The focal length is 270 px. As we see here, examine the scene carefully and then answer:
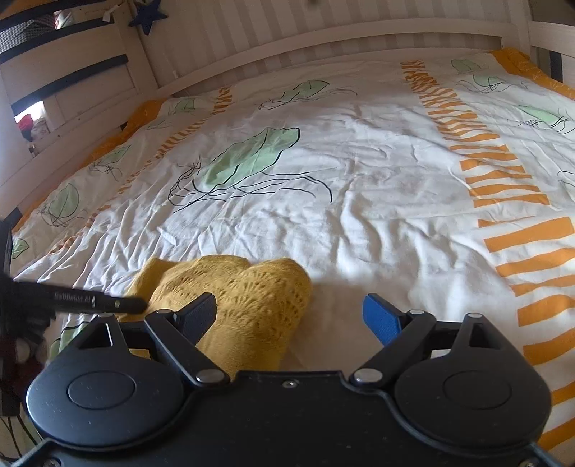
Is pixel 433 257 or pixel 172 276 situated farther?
pixel 172 276

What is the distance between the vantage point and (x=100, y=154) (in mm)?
896

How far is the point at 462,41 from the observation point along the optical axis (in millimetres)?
726

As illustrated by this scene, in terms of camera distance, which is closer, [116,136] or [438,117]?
[438,117]

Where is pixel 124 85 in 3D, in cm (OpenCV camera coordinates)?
(-87.2, -78.8, 104.3)

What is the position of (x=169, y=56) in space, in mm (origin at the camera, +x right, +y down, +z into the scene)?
(-660, -974, 1106)

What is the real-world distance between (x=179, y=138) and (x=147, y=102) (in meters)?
0.594

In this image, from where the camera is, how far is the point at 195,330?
10.7cm

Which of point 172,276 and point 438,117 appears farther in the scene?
point 438,117

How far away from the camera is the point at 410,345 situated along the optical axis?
6.8 cm

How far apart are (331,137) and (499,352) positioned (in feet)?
1.445

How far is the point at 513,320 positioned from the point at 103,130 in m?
1.442

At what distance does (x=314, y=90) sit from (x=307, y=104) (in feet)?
0.554

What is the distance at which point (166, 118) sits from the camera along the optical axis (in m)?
0.989

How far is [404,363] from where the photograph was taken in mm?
61

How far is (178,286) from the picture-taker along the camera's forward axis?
219 mm

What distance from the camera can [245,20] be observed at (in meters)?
0.932
